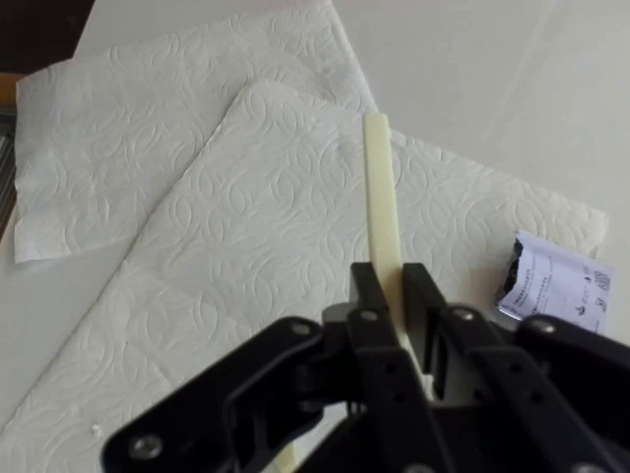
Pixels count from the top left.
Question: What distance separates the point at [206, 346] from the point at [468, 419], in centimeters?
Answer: ~23.1 cm

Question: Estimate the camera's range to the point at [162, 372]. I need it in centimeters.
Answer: ~29.5 cm

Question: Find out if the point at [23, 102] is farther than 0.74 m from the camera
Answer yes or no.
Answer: no

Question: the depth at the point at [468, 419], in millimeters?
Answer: ~93 mm

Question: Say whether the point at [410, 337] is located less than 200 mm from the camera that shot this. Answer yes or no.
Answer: yes

